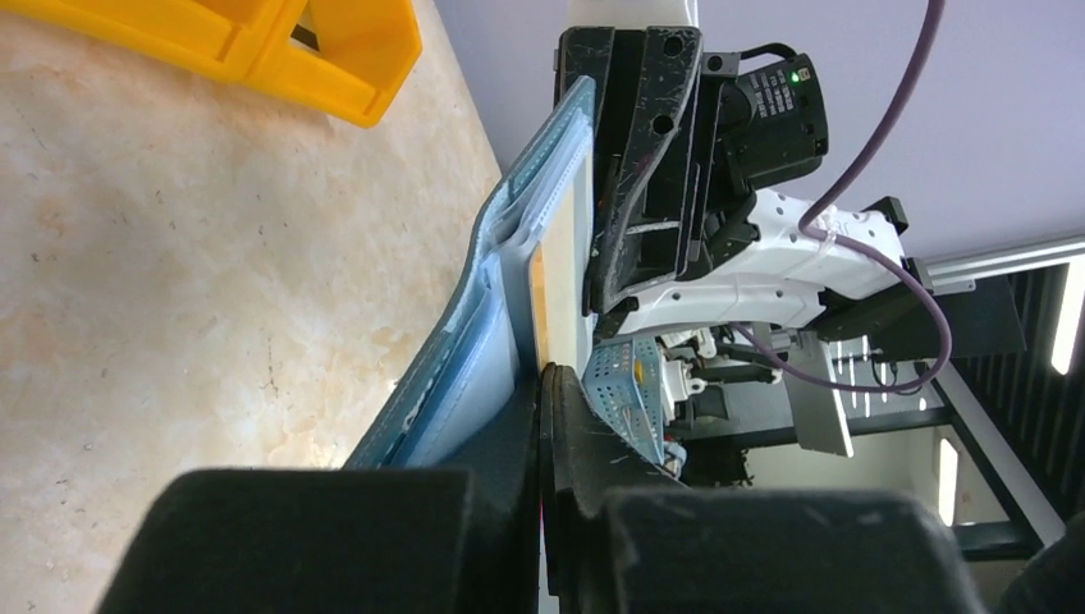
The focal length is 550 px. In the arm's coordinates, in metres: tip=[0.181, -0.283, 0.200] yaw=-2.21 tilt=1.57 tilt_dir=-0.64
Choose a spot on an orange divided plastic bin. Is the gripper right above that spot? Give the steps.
Orange divided plastic bin: at (220, 37)
Spot straight below the gripper: (87, 482)
Gap right in the picture ≈ -0.071 m (as if seen from straight overhead; perspective puts the point's pixel right of the landing spot)
Gap up in the picture ≈ 0.178 m
Picture right, in the arm's axes = (cos(yaw), sin(yaw)) = (cos(-2.21), sin(-2.21)) = (-0.597, -0.803)
Picture up, in the arm's axes = (-sin(yaw), cos(yaw)) = (0.803, -0.597)
Move = gap right × picture right + gap up × picture up = -0.071 × (-0.597, -0.803) + 0.178 × (0.803, -0.597) = (0.185, -0.049) m
New position = tip + move = (0.181, -0.283) + (0.185, -0.049) = (0.366, -0.332) m
Length of the move = √(0.185² + (-0.049)²) = 0.191 m
Lined up (within 0.02 m)? 0.191 ≥ 0.02, so no
